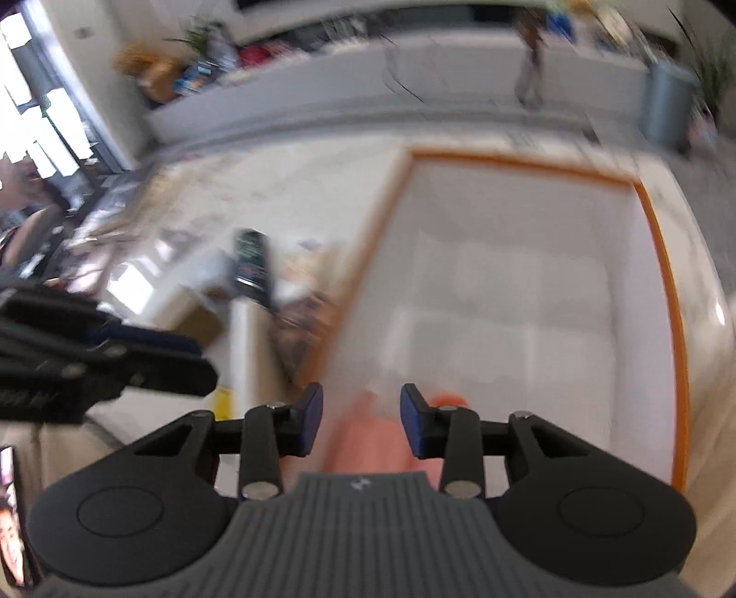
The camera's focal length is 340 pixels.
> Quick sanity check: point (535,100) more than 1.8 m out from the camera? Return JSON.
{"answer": false}
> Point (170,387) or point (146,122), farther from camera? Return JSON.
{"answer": "point (146,122)"}
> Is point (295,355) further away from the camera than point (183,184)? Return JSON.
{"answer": false}
